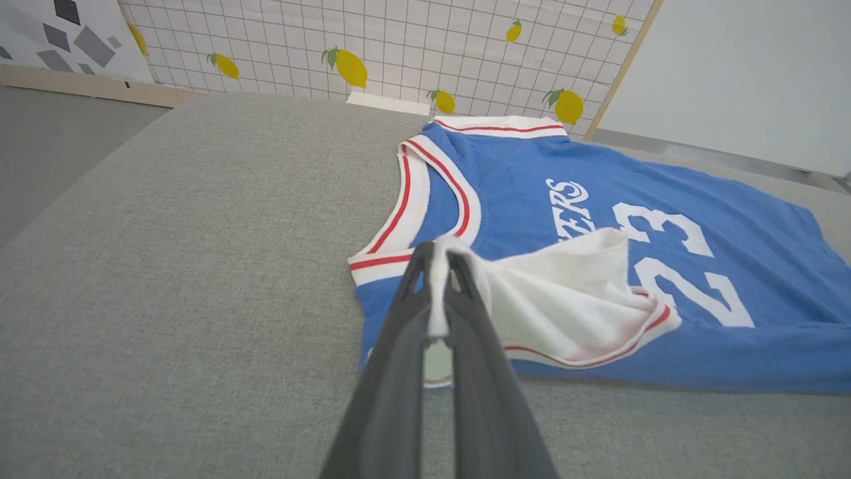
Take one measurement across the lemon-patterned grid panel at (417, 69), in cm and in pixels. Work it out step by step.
True span: about 129.1 cm
Endpoints: (149, 69), (619, 69)
Span in pixels = 619 - 149 = 470 px
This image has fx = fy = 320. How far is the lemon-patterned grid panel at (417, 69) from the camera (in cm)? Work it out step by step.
Distance from the camera = focal length * true span / span in pixels = 320 * 129.1 / 470 = 87.9 cm
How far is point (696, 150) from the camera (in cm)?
114.3
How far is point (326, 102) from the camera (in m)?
0.411
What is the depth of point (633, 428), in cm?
17.8
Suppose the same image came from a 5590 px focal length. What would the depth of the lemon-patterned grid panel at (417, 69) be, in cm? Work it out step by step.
Distance from the camera = focal length * true span / span in pixels = 5590 * 129.1 / 470 = 1535.5 cm
